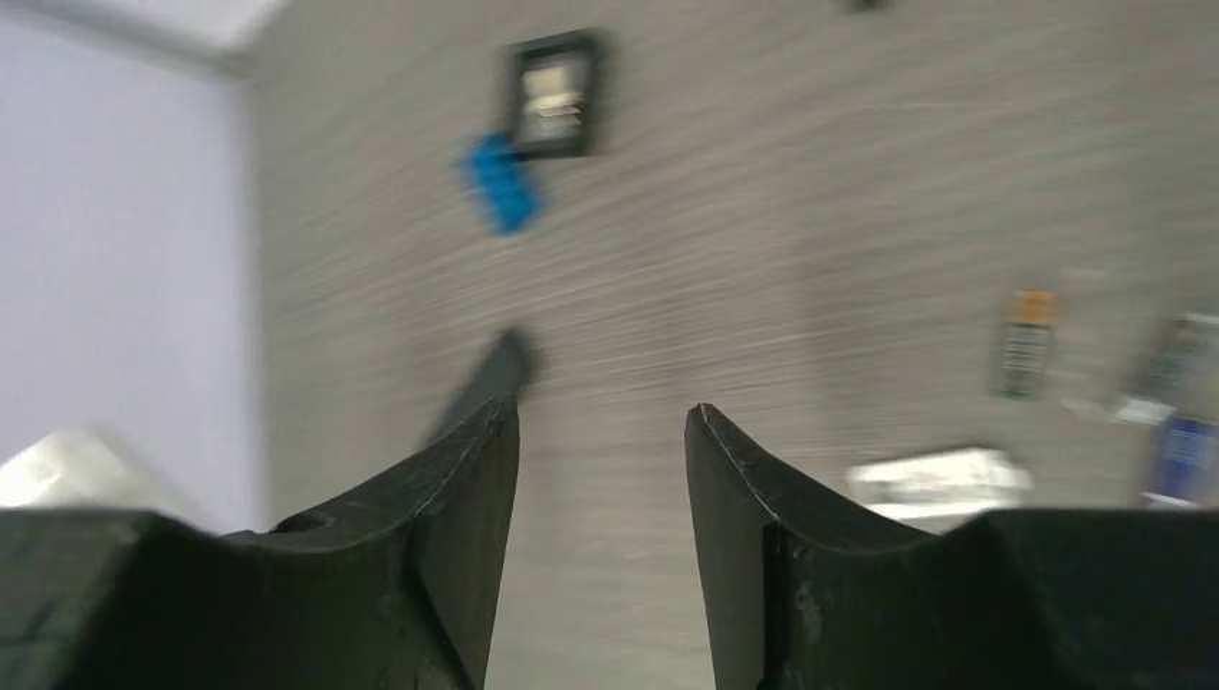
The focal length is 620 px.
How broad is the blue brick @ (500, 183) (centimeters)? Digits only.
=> 3.4
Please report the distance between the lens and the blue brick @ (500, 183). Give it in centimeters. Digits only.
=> 39.7
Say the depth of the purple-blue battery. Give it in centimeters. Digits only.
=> 20.3
